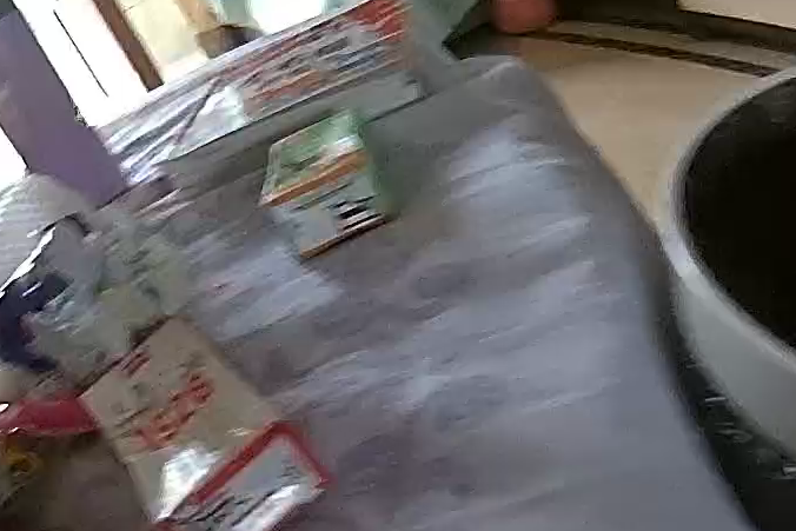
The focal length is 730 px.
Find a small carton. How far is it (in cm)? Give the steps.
Location: (327, 196)
Edge pixels: (268, 210), (374, 160)
Size in the image = √((374 − 268)² + (210 − 160)²) = 117 px
Real size ≈ 4.8 cm
Distance = focal length × real size / size in the image = 730 × 4.8 / 117 = 29.9 cm
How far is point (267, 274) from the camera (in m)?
0.304
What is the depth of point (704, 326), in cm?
16.5
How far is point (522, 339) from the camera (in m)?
0.206
